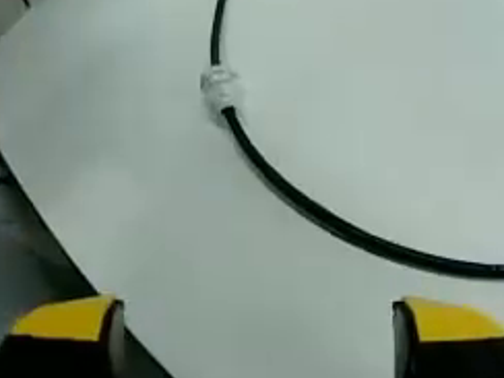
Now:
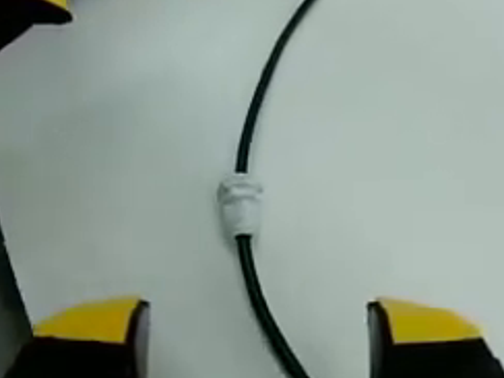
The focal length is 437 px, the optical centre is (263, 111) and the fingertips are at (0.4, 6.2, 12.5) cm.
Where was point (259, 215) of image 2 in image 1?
[238, 92]
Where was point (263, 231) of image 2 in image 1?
[245, 104]
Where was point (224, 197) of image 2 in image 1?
[205, 85]
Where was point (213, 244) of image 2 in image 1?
[203, 127]
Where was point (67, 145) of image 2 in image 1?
[64, 103]
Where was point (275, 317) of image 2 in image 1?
[269, 161]
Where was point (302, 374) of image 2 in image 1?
[303, 198]
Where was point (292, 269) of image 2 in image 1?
[273, 125]
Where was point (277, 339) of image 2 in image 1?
[276, 178]
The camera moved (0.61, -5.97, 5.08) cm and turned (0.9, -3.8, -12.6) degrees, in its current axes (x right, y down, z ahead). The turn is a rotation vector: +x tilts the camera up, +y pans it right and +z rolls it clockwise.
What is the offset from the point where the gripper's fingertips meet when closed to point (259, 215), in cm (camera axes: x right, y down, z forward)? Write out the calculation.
Match in image 1: (238, 92)
Lens distortion: small
With the camera's turn undone = (238, 92) rotated by (-0.9, 3.8, 12.6) degrees = (271, 97)
Parallax in y = 97 - 215 = -118 px
Pixels from centre = 97 - 111 = -14 px
Depth = (focal length · move down - pixels from centre · move ahead) / parallax = (437 · (-5.97) - (-14) · 5.08) / (-118) = (-2608.89 - (-71.12)) / (-118) = -2537.77 / (-118) = 21.5 cm
Right of the camera = (x - centre x) · depth / focal length = (259 - 263) · 21.5 / 437 = -0.2 cm
Down from the camera = (y - centre y) · depth / focal length = (215 - 111) · 21.5 / 437 = 5.1 cm
Offset = (right, down, depth) - fingertips = (-0.2, 5.1, 21.5) - (0.4, 6.2, 12.5) = (-0.6, -1.1, 9.0) cm
Between the fingers? no
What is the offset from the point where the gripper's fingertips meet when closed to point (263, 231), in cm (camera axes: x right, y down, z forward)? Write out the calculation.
Match in image 1: (245, 104)
Lens distortion: small
With the camera's turn undone = (245, 104) rotated by (-0.9, 3.8, 12.6) degrees = (275, 110)
Parallax in y = 110 - 231 = -121 px
Pixels from centre = 110 - 111 = -1 px
Depth = (focal length · move down - pixels from centre · move ahead) / parallax = (437 · (-5.97) - (-1) · 5.08) / (-121) = (-2608.89 - (-5.08)) / (-121) = -2603.81 / (-121) = 21.5 cm
Right of the camera = (x - centre x) · depth / focal length = (263 - 263) · 21.5 / 437 = 0.0 cm
Down from the camera = (y - centre y) · depth / focal length = (231 - 111) · 21.5 / 437 = 5.9 cm
Offset = (right, down, depth) - fingertips = (0.0, 5.9, 21.5) - (0.4, 6.2, 12.5) = (-0.4, -0.3, 9.0) cm
Between the fingers? no
